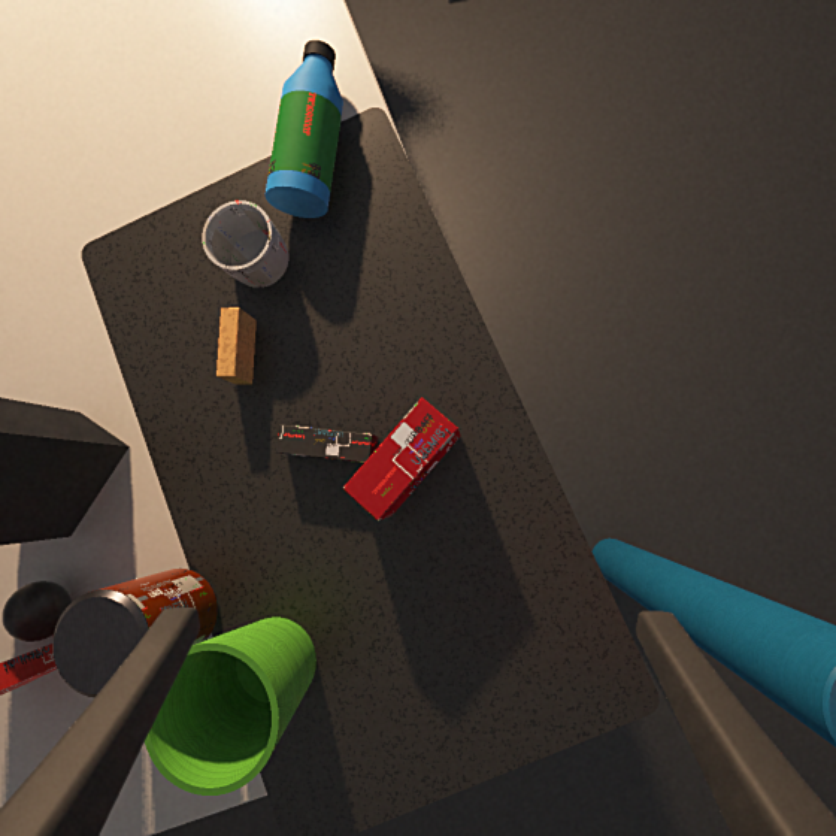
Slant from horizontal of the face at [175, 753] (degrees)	85 degrees
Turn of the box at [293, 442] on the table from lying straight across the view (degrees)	7 degrees
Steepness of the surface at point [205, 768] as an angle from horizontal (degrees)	85 degrees
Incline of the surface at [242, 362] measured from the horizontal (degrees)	89 degrees
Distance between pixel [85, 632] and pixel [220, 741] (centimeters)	12.6 cm
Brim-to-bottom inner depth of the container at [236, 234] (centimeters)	4.6 cm
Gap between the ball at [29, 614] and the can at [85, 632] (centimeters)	5.6 cm
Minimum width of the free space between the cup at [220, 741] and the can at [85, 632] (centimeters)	1.6 cm
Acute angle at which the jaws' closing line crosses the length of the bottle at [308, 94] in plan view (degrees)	83 degrees
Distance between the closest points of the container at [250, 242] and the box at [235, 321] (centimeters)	3.0 cm
